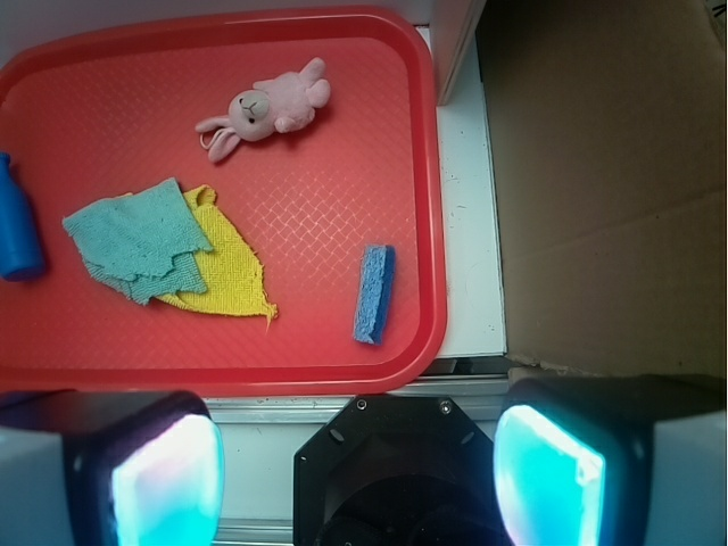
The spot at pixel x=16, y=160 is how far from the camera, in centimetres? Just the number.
32.0
